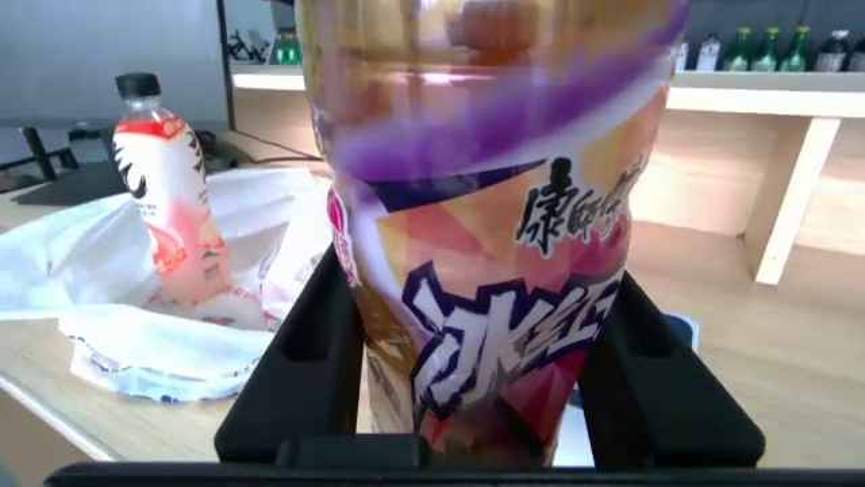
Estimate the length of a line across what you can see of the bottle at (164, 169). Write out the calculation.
Physical size ≈ 20.8 cm
Edge pixels: (129, 73), (210, 297)
Size in pixels = √((210 - 129)² + (297 - 73)²) = 238 px
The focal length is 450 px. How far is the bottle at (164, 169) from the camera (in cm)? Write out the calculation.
Depth = focal length · physical size / size in pixels = 450 · 20.8 / 238 = 39.3 cm
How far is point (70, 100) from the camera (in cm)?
69.2
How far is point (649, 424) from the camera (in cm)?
6.7
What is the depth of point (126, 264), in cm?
45.7
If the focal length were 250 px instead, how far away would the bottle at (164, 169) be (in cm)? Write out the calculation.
Depth = focal length · physical size / size in pixels = 250 · 20.8 / 238 = 21.8 cm
